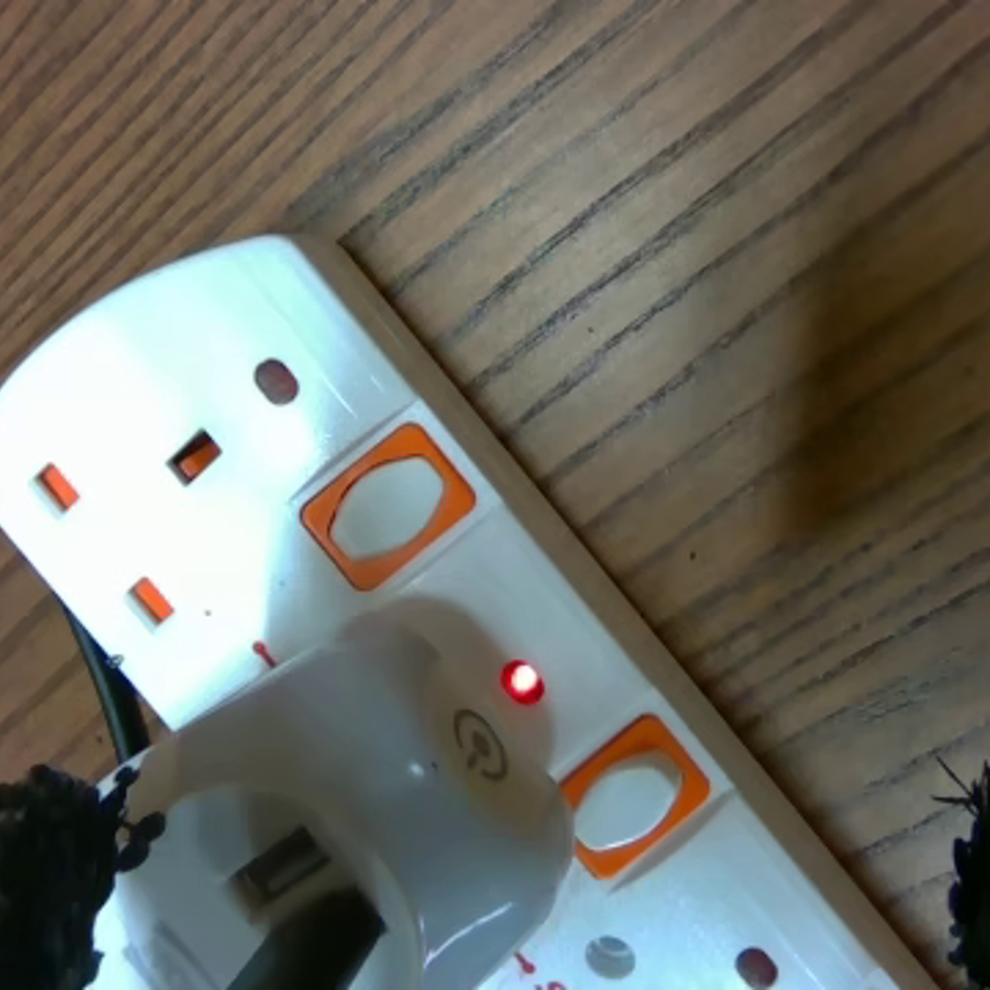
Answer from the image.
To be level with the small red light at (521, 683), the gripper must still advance 0.03m.
